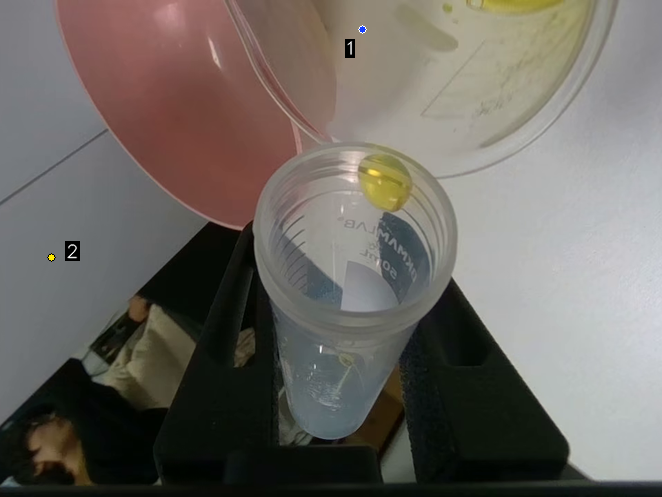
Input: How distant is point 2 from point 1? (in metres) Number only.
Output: 0.393
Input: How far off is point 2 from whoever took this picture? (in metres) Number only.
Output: 0.438
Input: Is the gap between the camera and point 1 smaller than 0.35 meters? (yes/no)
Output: Yes
